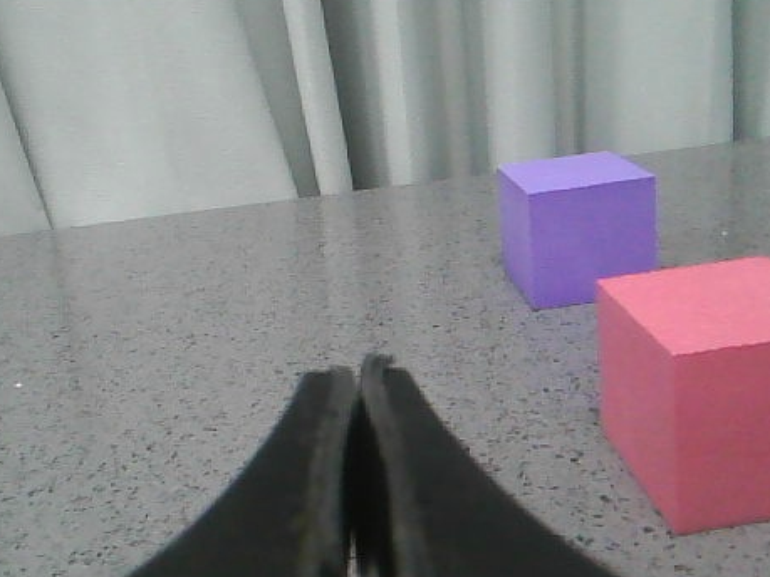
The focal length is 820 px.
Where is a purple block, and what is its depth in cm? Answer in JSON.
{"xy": [577, 212], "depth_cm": 38.5}
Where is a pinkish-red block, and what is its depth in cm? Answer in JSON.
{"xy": [742, 388], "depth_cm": 22.9}
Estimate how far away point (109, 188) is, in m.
0.653
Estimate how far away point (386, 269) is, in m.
0.479
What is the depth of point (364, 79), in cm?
66.0
